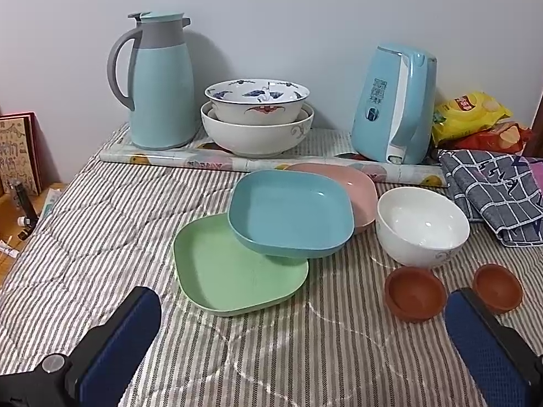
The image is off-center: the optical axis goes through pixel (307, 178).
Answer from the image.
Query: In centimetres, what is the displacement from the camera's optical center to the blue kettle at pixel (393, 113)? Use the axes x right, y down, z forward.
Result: 14.6, -12.9, 53.2
